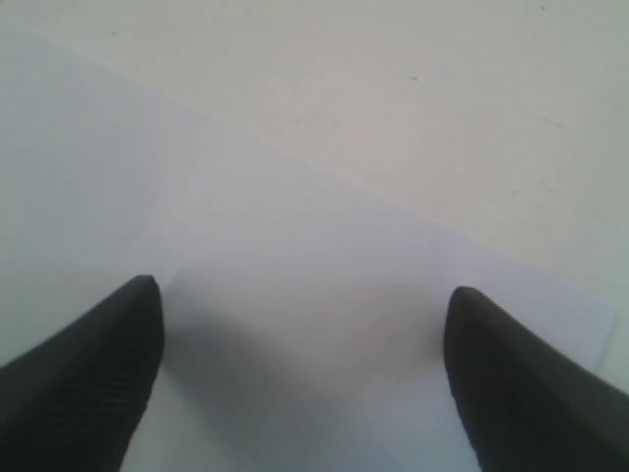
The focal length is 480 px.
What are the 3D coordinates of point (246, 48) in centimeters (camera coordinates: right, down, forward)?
(-2.0, -5.1, 14.8)

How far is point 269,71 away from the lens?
0.147 meters

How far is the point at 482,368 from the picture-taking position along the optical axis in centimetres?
9.2

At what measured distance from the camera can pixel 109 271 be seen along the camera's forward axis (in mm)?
135

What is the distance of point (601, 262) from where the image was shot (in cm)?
14.2

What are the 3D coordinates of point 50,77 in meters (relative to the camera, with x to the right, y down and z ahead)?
(-0.077, -0.040, 0.143)

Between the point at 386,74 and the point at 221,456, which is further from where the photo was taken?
the point at 386,74

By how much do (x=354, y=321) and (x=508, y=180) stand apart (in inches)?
2.45

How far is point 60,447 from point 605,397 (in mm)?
80

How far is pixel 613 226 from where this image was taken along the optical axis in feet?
0.474

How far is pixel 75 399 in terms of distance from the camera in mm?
70

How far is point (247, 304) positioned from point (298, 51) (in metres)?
0.077

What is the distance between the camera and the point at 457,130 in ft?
0.482

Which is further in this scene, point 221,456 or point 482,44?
point 482,44

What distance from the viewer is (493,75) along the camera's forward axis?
150mm

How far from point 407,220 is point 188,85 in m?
0.076

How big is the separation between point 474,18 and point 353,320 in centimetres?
10.1

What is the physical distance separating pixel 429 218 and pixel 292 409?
0.066 metres

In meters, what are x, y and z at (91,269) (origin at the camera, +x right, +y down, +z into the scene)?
(-0.061, 0.015, 0.135)

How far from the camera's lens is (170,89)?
0.474 feet
